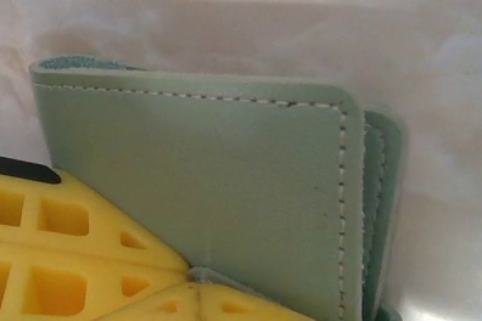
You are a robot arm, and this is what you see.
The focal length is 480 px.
[request] Whats the length of the green wallet
Use centimeters.
[reply] 7.3
[request] Looking at this photo, what's the depth of the green wallet, in centimeters?
[reply] 7.3
